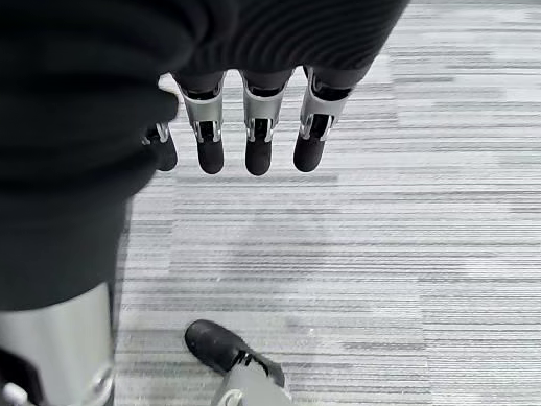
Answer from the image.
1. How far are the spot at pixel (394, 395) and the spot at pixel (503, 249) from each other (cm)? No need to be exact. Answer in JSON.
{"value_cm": 33}
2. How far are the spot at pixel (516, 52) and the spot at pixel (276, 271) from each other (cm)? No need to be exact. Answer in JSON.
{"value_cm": 71}
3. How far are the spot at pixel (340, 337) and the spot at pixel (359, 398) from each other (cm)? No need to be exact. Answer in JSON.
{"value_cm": 10}
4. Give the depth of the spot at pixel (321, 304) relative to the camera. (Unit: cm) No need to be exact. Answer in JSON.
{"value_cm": 59}
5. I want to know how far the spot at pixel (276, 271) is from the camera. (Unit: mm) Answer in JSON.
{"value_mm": 604}
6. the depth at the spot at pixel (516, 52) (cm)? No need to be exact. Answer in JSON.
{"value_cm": 81}
